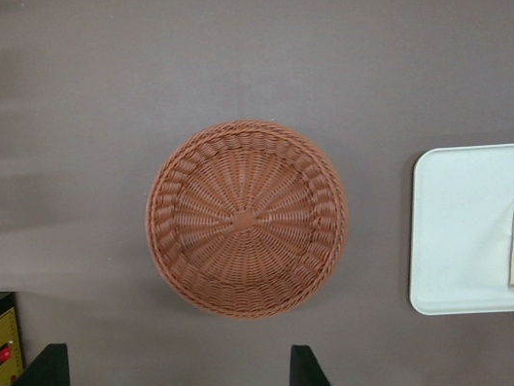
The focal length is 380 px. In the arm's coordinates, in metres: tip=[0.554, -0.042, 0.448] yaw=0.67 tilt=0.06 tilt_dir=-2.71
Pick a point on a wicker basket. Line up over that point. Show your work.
Wicker basket: at (247, 218)
Going straight down, the gripper lands at: (216, 220)
Offset right in the picture ≈ 0.047 m
Offset up in the picture ≈ 0.003 m
Picture right, in the arm's axes = (cos(yaw), sin(yaw)) = (cos(0.67), sin(0.67)) = (0.784, 0.621)
Picture up, in the arm's axes = (-sin(yaw), cos(yaw)) = (-0.621, 0.784)
Move = offset right × picture right + offset up × picture up = 0.047 × (0.784, 0.621) + 0.003 × (-0.621, 0.784) = (0.035, 0.032) m
New position = tip + move = (0.554, -0.042) + (0.035, 0.032) = (0.589, -0.010) m
Length of the move = √(0.035² + 0.032²) = 0.047 m
Lined up before moving (within 0.02 m)? 0.047 ≥ 0.02, so no
